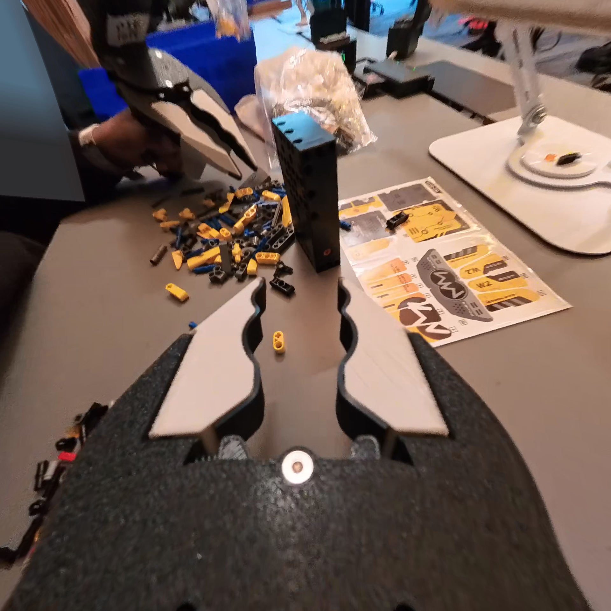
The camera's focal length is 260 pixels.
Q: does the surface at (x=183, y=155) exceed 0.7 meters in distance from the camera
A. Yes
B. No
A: B.
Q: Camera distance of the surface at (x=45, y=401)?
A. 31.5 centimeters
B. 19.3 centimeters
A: B.
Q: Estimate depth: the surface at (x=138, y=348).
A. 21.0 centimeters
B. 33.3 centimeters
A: A.
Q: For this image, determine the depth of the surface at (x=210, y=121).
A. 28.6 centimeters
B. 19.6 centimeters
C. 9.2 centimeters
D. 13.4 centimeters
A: A.
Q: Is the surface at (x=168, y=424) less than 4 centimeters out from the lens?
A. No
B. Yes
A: A.
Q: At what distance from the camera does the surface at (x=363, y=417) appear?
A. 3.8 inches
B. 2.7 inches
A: B.
